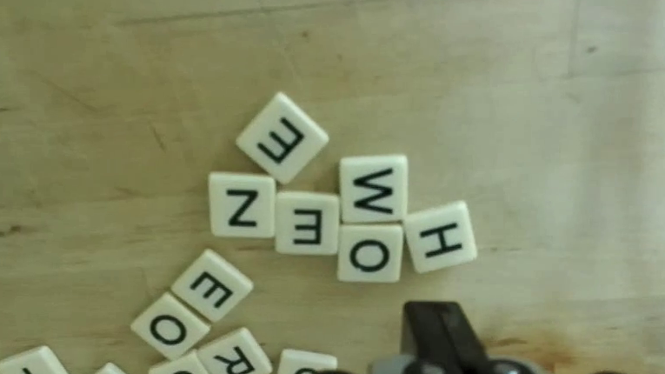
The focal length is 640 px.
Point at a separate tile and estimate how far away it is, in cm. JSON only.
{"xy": [214, 284], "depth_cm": 19.4}
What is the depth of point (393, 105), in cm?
17.1
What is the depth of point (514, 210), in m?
0.186
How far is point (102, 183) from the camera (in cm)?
18.3
